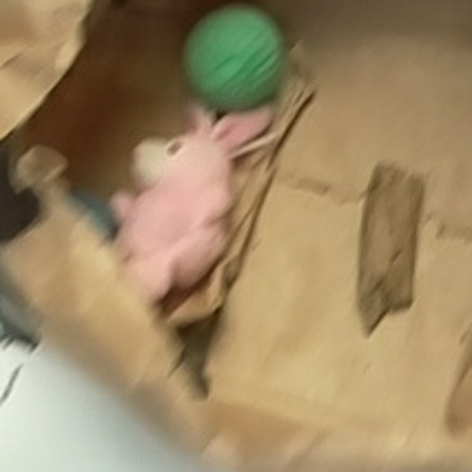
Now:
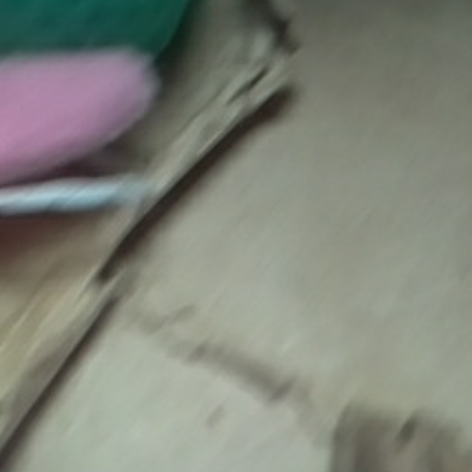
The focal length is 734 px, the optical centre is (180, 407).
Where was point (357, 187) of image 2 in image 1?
[339, 120]
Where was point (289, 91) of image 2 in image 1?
[312, 94]
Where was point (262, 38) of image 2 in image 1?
[300, 81]
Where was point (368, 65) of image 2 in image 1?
[336, 75]
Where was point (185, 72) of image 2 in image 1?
[277, 95]
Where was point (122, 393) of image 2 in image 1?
[280, 200]
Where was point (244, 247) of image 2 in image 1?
[307, 148]
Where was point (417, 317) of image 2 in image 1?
[364, 159]
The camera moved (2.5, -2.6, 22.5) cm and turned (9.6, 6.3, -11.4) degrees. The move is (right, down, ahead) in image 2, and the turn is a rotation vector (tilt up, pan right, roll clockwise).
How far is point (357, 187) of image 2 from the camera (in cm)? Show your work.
In image 1: (339, 120)
Lens distortion: small
With the camera's turn undone = (339, 120) rotated by (-9.6, -6.3, 11.4) degrees = (289, 284)
Disparity in y = 284 - 187 = 97 px
Pixels from centre = 284 - 407 = -123 px
Depth = (focal length × move down - pixels from centre × move ahead) / disparity = (734 × (-2.6) - (-123) × 22.5) / 97 = (-1908.4 - (-2767.5)) / 97 = 859.1 / 97 = 8.9 cm
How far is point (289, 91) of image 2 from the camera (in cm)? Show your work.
In image 1: (312, 94)
Lens distortion: too large to triangulate
Estimated depth ≈ 10.1 cm
